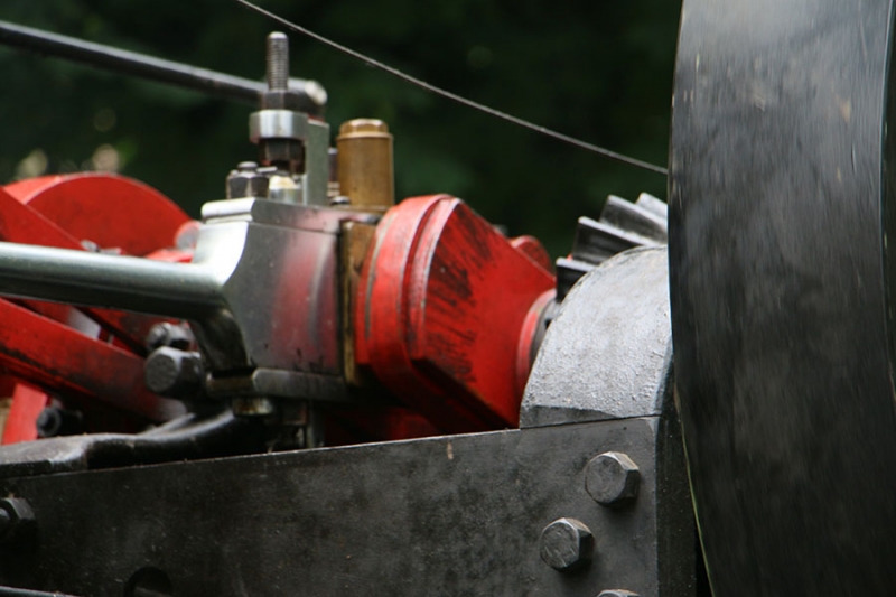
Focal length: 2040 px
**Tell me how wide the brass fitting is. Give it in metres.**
approximately 0.05 metres

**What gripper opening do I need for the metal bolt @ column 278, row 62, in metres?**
approximately 0.02 metres

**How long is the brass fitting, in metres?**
approximately 0.08 metres

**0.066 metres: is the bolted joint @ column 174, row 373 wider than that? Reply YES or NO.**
NO

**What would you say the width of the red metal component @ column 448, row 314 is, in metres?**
approximately 0.17 metres

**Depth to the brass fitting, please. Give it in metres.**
approximately 1.79 metres

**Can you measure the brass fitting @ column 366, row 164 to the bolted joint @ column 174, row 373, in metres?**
approximately 0.26 metres

